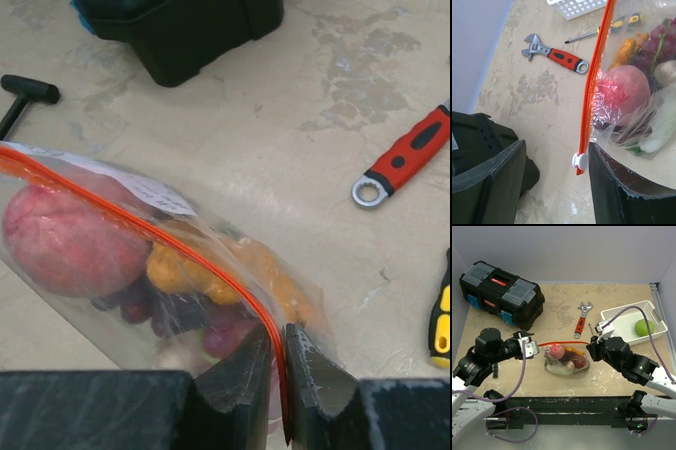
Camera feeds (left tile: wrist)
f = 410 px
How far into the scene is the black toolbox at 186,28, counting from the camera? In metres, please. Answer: ~0.433 metres
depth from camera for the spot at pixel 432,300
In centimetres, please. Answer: ~32.5 centimetres
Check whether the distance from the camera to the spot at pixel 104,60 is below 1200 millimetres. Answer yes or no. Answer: yes
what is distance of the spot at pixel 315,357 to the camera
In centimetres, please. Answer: ~10.0 centimetres
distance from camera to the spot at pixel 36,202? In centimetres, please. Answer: ~20.2 centimetres
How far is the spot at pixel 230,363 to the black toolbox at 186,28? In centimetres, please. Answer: ~41.3 centimetres
